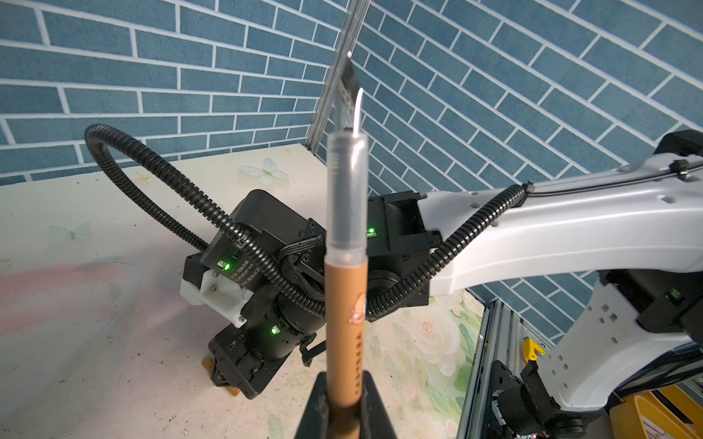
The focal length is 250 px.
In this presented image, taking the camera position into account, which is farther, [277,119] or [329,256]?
[277,119]

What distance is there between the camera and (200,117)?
1.632 ft

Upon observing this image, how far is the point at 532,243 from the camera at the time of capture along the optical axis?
0.504ft

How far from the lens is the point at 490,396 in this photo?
443 millimetres

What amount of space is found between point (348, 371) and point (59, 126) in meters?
0.528

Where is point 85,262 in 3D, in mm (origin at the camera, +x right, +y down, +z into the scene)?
(-337, 33, 321)

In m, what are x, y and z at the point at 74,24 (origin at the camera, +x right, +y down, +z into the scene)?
(-0.331, -0.245, 0.305)

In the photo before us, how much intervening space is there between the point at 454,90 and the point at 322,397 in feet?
2.180

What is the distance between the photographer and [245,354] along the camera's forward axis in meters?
0.228

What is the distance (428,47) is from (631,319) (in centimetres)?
59.2

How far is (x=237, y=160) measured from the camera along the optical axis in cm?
58.6

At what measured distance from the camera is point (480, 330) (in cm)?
56.6

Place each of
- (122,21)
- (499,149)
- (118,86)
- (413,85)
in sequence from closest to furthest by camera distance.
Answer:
(122,21) → (118,86) → (499,149) → (413,85)

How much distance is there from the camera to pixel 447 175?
642mm

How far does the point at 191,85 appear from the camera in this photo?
447mm

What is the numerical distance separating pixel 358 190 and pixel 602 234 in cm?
17.7

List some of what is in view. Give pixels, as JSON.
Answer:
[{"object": "golden-brown pen", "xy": [345, 304]}]

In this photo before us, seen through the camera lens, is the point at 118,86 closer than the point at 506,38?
Yes
